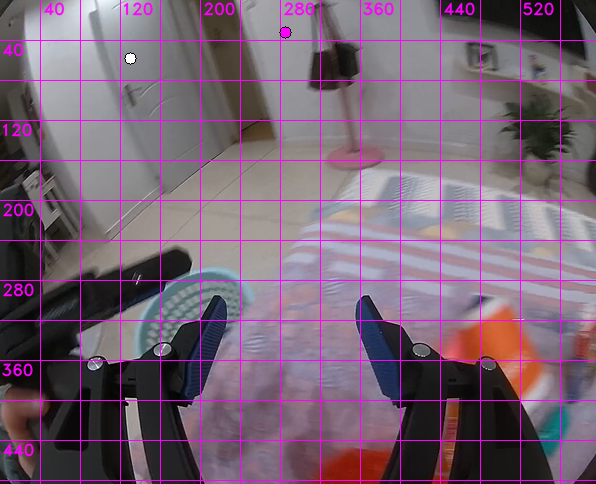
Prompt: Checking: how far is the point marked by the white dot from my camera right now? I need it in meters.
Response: 1.18m

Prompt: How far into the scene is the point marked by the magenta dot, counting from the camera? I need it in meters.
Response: 1.24m

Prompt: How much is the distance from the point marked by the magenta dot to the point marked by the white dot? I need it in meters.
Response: 1.23m

